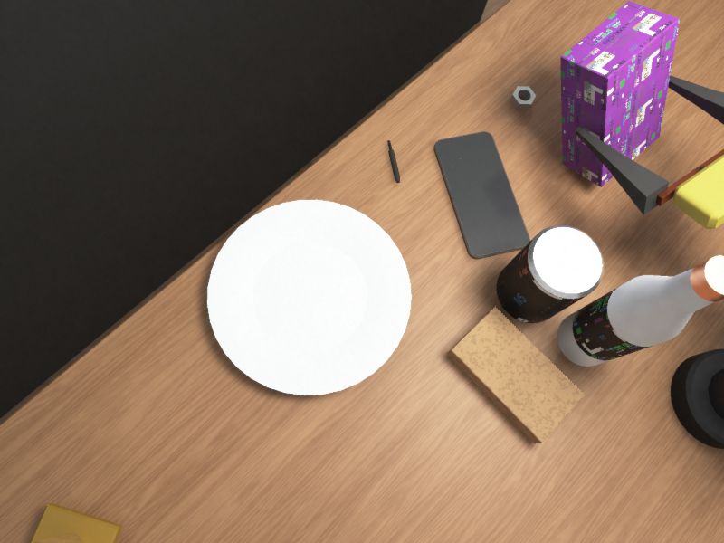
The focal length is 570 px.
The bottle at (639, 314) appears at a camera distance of 48 cm.
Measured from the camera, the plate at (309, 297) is 62 cm away.
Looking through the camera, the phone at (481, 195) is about 67 cm away.
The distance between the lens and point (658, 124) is 65 cm.
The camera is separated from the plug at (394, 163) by 68 cm.
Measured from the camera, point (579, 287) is 53 cm away.
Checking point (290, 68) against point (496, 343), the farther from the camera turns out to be point (290, 68).
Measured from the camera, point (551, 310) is 58 cm away.
